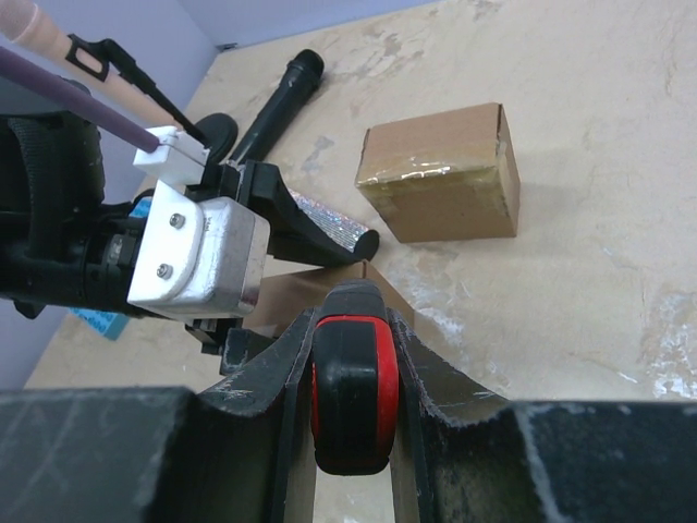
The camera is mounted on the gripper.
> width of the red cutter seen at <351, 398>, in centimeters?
1.8 centimeters
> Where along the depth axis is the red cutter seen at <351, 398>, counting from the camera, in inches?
3.6 inches
